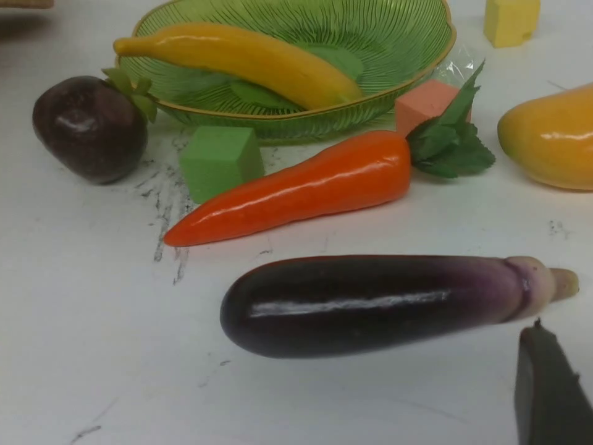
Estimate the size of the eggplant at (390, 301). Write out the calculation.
Actual size ≈ 16.9 cm
Edges: (220, 312), (577, 291)
Size in the image = √((577 − 220)² + (312 − 291)²) = 358 px
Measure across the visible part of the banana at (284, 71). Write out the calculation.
Actual size ≈ 14.5 cm
Edges: (153, 33), (362, 94)
Size in the image = √((362 − 153)² + (94 − 33)²) = 218 px
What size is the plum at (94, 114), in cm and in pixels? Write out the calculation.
Actual size ≈ 6.9 cm
Edges: (73, 171), (111, 69)
Size in the image = √((111 − 73)² + (171 − 69)²) = 109 px
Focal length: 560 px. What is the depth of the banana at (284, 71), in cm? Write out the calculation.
Depth = focal length × actual size / size in the image = 560 × 14.5 / 218 = 37.2 cm
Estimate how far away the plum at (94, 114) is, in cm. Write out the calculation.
Depth = focal length × actual size / size in the image = 560 × 6.9 / 109 = 35.4 cm
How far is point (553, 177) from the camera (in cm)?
31.7
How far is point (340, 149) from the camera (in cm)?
31.7
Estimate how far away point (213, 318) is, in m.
0.279
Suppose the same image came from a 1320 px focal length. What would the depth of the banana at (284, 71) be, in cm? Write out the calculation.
Depth = focal length × actual size / size in the image = 1320 × 14.5 / 218 = 87.8 cm
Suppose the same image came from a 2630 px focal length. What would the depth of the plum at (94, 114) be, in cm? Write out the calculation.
Depth = focal length × actual size / size in the image = 2630 × 6.9 / 109 = 166.5 cm
